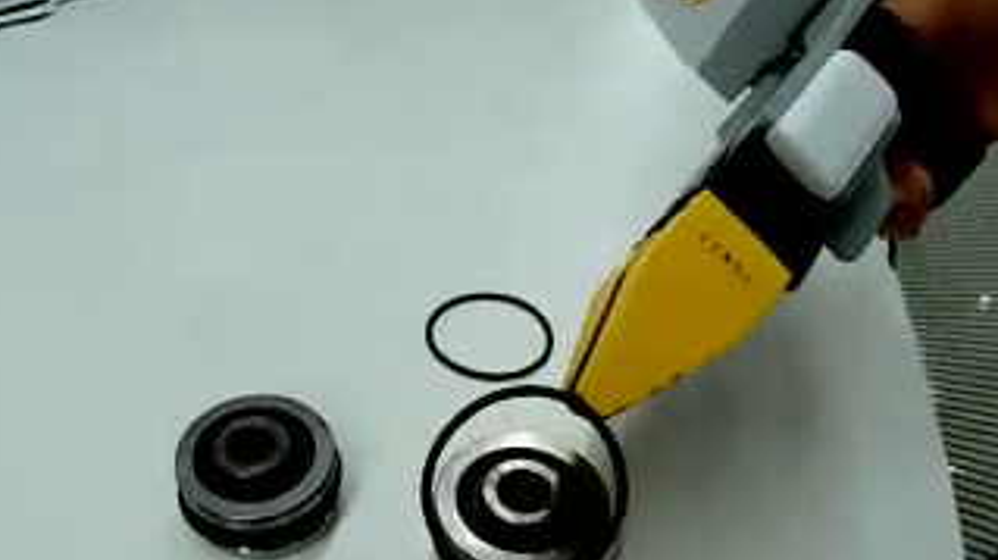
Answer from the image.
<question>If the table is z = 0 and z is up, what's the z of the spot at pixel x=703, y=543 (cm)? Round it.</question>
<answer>About 0 centimetres.</answer>
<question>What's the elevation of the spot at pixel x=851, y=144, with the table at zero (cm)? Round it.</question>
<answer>About 10 centimetres.</answer>
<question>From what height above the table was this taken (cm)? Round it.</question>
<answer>About 15 centimetres.</answer>
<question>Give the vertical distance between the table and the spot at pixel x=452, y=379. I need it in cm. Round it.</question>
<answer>About 0 centimetres.</answer>
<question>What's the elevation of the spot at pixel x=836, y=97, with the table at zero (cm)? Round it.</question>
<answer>About 11 centimetres.</answer>
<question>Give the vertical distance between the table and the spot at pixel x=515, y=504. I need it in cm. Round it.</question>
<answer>About 2 centimetres.</answer>
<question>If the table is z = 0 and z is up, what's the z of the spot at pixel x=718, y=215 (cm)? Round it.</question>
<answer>About 9 centimetres.</answer>
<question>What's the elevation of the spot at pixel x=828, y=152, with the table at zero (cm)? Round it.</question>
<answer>About 10 centimetres.</answer>
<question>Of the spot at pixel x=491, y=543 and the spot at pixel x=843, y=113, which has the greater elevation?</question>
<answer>The spot at pixel x=843, y=113.</answer>
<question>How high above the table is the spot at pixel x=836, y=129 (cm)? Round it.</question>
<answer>About 11 centimetres.</answer>
